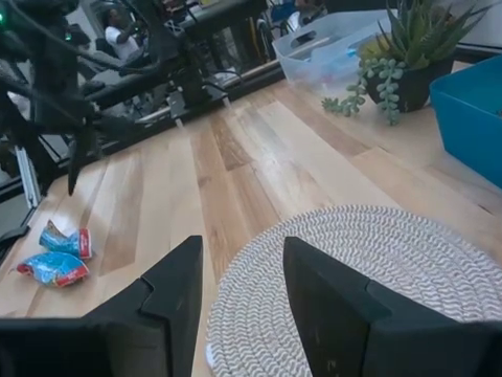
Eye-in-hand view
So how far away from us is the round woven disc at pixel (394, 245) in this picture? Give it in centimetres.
25.1 cm
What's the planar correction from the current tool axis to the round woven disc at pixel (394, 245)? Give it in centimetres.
right: 12.5 cm, down: 7.0 cm
